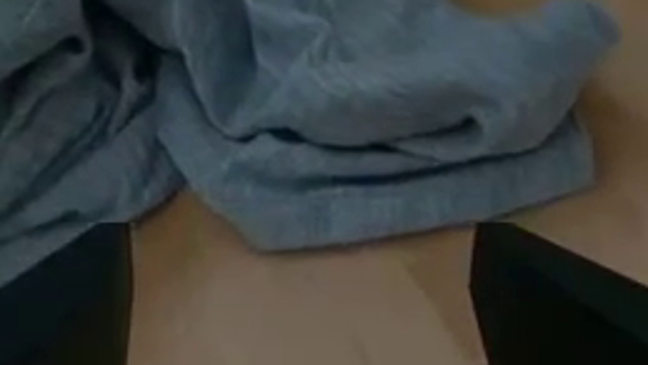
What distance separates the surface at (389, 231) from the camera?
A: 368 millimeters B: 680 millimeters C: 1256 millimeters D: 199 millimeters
D
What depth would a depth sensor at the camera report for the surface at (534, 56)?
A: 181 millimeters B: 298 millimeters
A
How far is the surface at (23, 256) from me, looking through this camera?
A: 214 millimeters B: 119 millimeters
A
